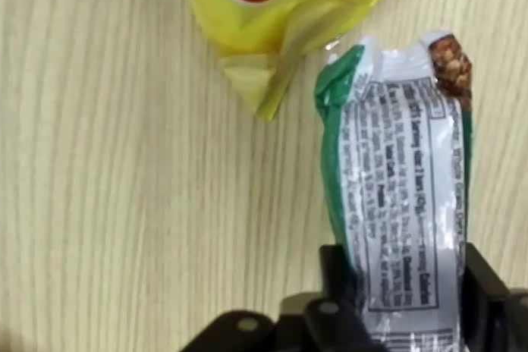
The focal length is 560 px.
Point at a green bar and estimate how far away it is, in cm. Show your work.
Pixel: (403, 181)
Opposite edges: (332, 227), (466, 215)
Span in pixels = √((466 − 332)² + (227 − 215)²) = 135 px
Actual span ≈ 3.5 cm
Distance = focal length × actual span ÷ span in pixels = 560 × 3.5 ÷ 135 = 14.5 cm
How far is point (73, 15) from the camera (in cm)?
20.1
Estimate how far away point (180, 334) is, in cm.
24.1
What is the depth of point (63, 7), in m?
0.20
